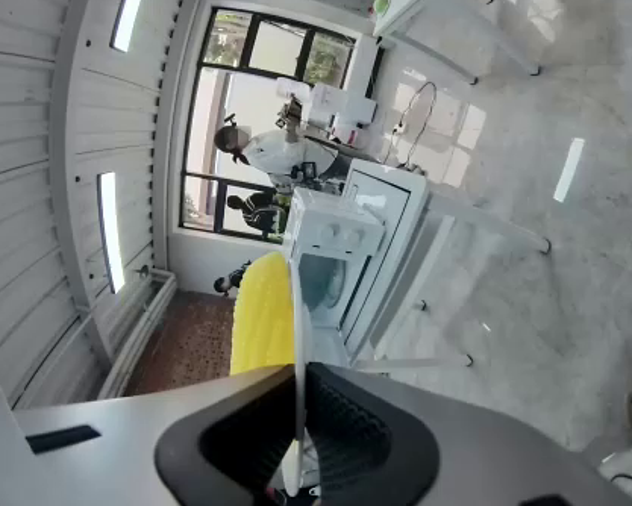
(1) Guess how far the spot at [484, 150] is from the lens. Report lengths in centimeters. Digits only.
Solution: 117.0
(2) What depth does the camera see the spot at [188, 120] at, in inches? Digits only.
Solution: 117.0
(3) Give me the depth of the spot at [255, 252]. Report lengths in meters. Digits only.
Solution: 3.867
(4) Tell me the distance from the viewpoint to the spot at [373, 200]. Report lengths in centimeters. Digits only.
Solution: 78.5
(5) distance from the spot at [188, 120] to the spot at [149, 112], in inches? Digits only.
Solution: 28.4
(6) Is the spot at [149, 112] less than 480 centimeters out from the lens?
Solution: Yes
